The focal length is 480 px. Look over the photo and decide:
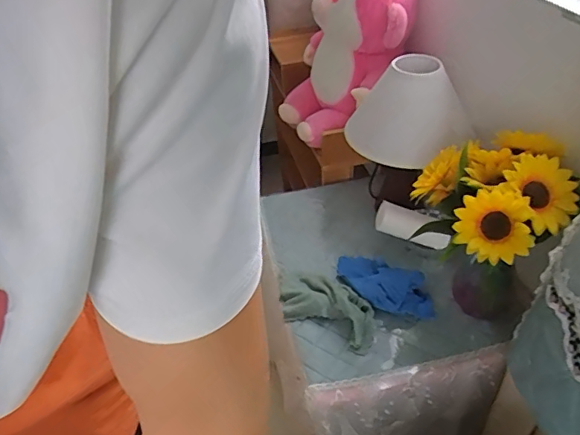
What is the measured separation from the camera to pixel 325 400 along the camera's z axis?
66.2 cm

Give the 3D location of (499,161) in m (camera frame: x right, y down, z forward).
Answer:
(0.283, -0.076, 0.638)

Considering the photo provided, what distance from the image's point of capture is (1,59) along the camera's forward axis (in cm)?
12.7

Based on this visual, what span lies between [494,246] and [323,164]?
503 millimetres

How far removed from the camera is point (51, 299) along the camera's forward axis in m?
0.175

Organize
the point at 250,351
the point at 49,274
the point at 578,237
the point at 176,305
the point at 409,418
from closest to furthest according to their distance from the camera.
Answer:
the point at 49,274
the point at 176,305
the point at 250,351
the point at 578,237
the point at 409,418

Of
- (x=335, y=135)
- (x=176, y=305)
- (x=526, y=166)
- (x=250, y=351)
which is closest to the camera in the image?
(x=176, y=305)

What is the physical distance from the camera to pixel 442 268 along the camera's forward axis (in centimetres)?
80.6

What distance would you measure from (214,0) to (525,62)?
72.3 centimetres

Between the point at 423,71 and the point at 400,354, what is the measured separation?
43.5 centimetres

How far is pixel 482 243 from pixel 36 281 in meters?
0.496

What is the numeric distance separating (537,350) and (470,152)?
0.277 meters

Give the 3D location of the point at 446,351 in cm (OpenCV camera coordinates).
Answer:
(23.8, 20.4, 72.2)

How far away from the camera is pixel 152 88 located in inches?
6.06

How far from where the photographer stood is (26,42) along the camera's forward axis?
127 mm

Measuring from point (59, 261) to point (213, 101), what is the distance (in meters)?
0.075

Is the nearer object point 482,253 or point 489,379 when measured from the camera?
point 482,253

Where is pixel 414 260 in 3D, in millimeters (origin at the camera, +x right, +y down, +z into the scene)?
(222, 76, 849)

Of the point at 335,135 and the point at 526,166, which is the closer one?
the point at 526,166

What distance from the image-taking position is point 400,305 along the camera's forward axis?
74.2cm

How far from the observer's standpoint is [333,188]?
1.006 meters

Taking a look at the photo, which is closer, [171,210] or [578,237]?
[171,210]

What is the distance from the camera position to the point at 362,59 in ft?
2.938
